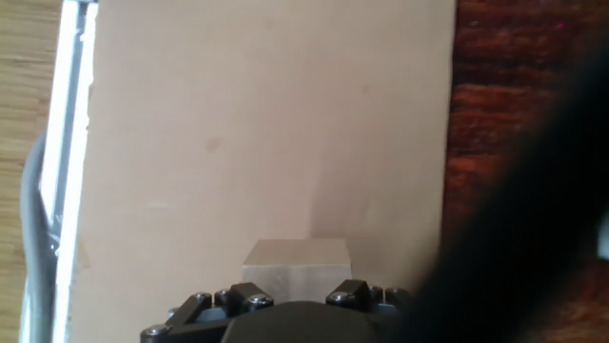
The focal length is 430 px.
Operator: Find the depth of pixel (339, 30). Report lengths in centimetres. No need to be exact. Answer in a sentence.
Robot: It's roughly 35 cm from the lens.
Operator: Find the depth of pixel (387, 75). Report lengths in centimetres. No need to be exact. Answer in a sentence.
Robot: It's roughly 35 cm from the lens.
Operator: Find the depth of pixel (60, 169). Report lengths in centimetres. No need to be exact. Answer in a sentence.
Robot: It's roughly 36 cm from the lens.
Operator: Find the depth of pixel (292, 158). Report lengths in centimetres. No need to be exact. Answer in a sentence.
Robot: It's roughly 35 cm from the lens.
Operator: Find the depth of pixel (493, 152). Report lengths in centimetres. No need to be exact. Answer in a sentence.
Robot: It's roughly 35 cm from the lens.
Operator: Find the depth of pixel (264, 27). Report lengths in centimetres. No need to be exact. Answer in a sentence.
Robot: It's roughly 35 cm from the lens.
Operator: camera to pixel (457, 28) distance pls
Report lengths in centimetres. No need to be exact. Tell me briefly.
Robot: Looks like 35 cm.
Operator: How far is pixel (60, 169) away from pixel (457, 28) (centimetres)? No need to be exact. Tell me briefly.
Robot: About 35 cm apart.
